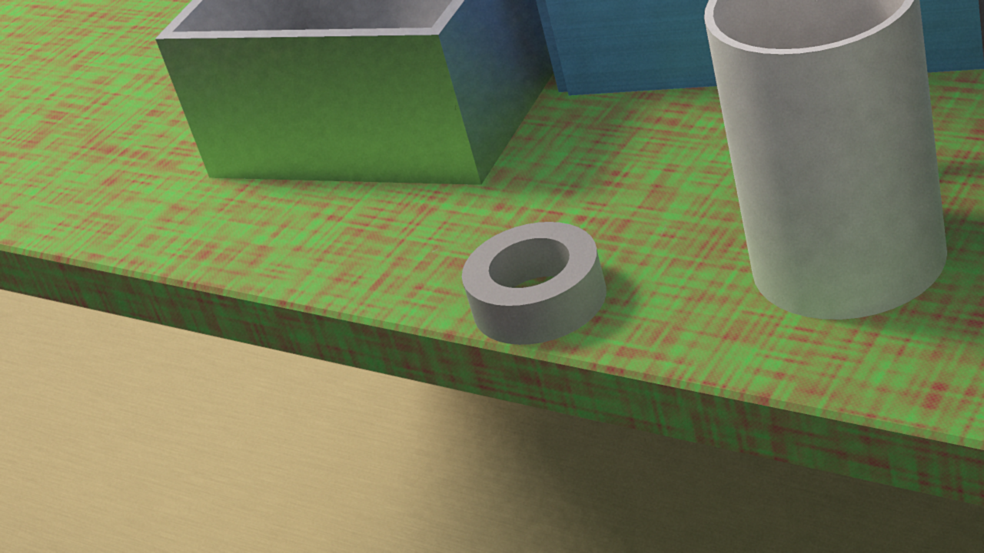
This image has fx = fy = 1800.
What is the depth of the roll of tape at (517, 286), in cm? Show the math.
True size ~ 5.2 cm
Edge pixels: (468, 299), (600, 266)
Size in pixels = sqrt((600 - 468)**2 + (299 - 266)**2) = 136 px
Depth = focal length * true size / size in pixels = 1800 * 5.2 / 136 = 68.8 cm
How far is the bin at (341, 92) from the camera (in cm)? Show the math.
True size ~ 16.6 cm
Edge pixels: (176, 92), (540, 92)
Size in pixels = 540 - 176 = 364 px
Depth = focal length * true size / size in pixels = 1800 * 16.6 / 364 = 82.1 cm
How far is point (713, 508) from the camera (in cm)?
158.8
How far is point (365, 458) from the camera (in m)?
1.757
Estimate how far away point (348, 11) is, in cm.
88.9
